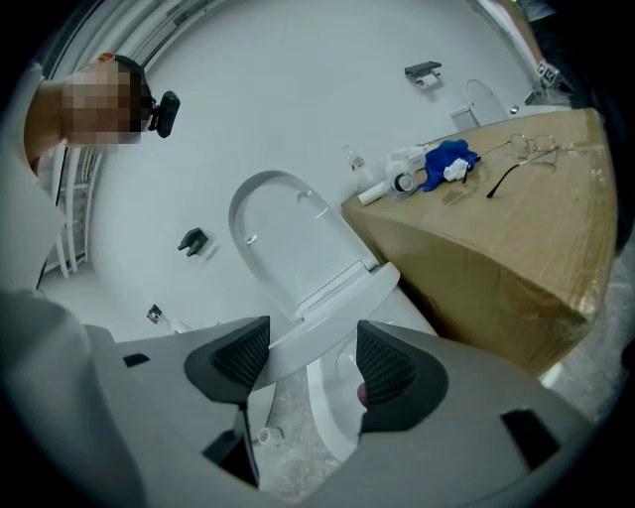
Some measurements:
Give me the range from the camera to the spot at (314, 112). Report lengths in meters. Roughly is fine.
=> 0.58 m from the camera.
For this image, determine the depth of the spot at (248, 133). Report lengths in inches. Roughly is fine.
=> 24 in, roughly.
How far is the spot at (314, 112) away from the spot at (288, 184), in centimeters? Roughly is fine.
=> 45 cm
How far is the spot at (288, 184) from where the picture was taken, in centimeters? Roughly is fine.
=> 50 cm.
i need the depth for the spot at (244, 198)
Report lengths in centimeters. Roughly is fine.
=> It's 52 cm away.
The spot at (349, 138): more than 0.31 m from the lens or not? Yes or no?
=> yes
